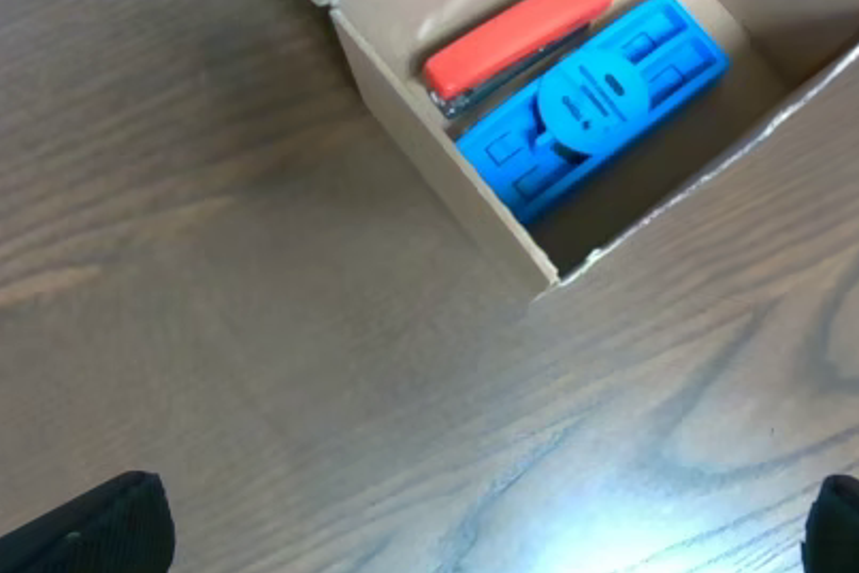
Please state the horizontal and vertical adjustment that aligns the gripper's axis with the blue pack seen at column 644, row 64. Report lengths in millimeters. right: 80 millimetres; up: 12 millimetres
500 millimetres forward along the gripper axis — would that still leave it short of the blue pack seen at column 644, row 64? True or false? false
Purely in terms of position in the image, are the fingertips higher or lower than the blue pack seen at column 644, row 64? lower
